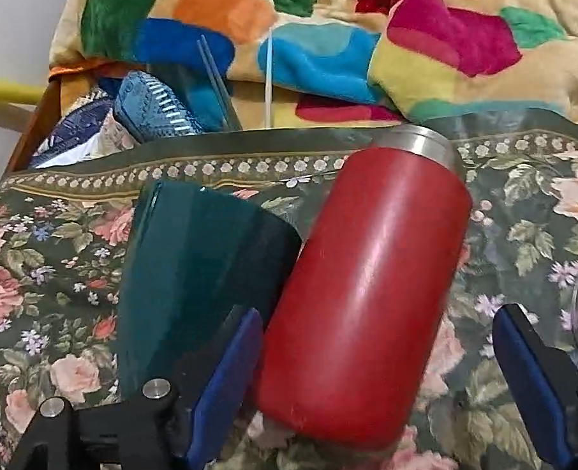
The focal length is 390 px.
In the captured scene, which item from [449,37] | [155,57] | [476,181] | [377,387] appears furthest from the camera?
[155,57]

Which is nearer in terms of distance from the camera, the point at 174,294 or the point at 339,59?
the point at 174,294

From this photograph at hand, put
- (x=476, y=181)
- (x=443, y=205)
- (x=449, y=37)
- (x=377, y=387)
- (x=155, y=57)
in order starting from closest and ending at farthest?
(x=377, y=387), (x=443, y=205), (x=476, y=181), (x=449, y=37), (x=155, y=57)

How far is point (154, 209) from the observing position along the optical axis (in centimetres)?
14.3

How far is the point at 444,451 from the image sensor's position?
14.2 centimetres

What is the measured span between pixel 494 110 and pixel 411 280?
10.57 inches

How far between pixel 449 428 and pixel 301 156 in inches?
10.62

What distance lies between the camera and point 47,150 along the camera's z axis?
47.0 centimetres

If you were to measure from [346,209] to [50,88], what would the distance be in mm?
630

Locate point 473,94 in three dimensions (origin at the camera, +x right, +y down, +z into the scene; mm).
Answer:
(170, -134, 324)

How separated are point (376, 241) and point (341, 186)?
0.096 feet

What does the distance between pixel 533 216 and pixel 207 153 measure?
11.69 inches

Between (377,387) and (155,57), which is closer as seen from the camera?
(377,387)

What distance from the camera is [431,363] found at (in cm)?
16.1

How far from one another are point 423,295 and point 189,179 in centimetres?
29.8

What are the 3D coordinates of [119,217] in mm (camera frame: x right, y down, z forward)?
(-180, -15, 386)

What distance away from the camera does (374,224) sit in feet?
0.434

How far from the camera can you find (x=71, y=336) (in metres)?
0.272

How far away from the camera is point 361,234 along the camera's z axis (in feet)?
0.433

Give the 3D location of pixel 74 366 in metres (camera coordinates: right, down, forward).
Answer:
(-0.165, 0.097, 0.250)

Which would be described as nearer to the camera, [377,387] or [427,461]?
[377,387]

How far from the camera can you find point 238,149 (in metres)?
0.370

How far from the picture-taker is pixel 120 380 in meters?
0.140
